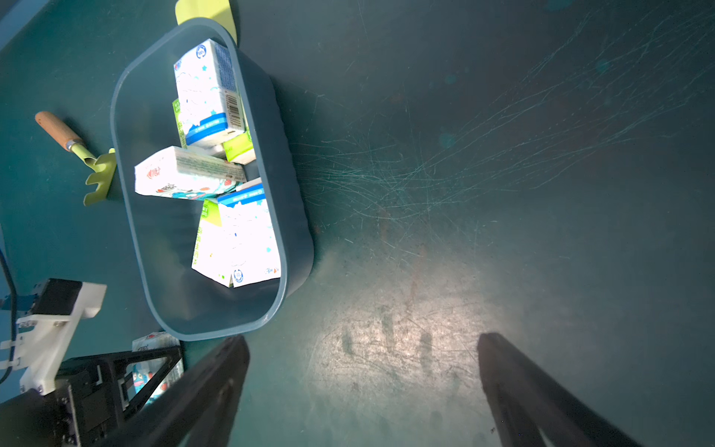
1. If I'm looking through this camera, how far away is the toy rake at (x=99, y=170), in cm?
Roughly 34 centimeters.
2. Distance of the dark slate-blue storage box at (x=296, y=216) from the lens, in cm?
22 centimeters.
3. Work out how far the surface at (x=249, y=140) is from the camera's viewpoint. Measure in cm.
Somewhere near 24 centimeters.
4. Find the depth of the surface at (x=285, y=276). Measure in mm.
Estimated at 184 millimeters.
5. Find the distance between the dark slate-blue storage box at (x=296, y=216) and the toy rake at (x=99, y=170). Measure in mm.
roughly 322 millimeters
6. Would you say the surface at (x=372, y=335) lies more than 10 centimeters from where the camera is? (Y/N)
Y
